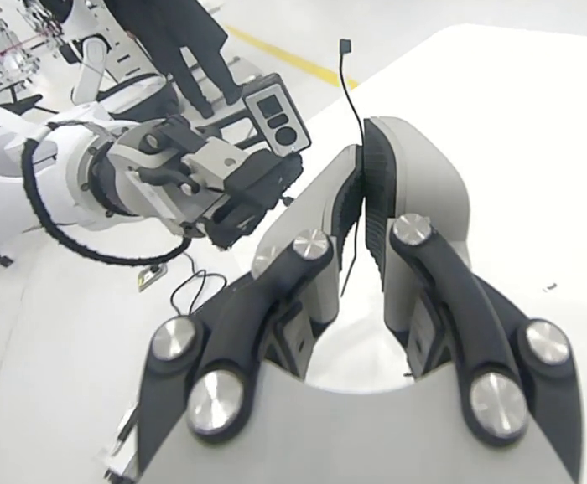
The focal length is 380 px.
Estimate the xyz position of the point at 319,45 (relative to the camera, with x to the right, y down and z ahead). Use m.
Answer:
(0.186, -1.521, 2.654)

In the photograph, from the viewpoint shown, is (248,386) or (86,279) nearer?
(248,386)

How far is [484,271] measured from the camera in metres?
0.339

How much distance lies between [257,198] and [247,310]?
11.3cm

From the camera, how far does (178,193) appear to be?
230 millimetres

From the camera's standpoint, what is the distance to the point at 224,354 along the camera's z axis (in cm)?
7.4

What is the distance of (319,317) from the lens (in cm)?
9.3

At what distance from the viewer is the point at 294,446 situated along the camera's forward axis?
0.066 m

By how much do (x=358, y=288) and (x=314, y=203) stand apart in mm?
310

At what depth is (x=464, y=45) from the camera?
56.2 centimetres

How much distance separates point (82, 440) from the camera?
141.8cm

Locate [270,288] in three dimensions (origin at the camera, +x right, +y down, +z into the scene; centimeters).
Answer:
(-0.4, 0.8, 8.2)

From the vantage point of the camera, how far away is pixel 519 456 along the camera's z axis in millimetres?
59

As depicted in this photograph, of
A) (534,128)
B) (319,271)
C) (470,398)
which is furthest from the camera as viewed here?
(534,128)

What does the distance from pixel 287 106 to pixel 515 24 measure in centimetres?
211.8

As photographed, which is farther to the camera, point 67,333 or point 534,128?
point 67,333

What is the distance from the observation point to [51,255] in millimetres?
2334

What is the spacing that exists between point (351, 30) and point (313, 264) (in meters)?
3.039

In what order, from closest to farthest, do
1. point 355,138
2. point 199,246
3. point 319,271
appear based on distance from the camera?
1. point 319,271
2. point 355,138
3. point 199,246

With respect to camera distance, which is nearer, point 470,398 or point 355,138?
point 470,398

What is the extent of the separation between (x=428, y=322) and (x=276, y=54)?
3.273 m

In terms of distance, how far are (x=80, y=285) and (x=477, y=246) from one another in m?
1.990

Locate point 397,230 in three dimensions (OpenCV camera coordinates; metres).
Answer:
(0.023, -0.003, 0.081)
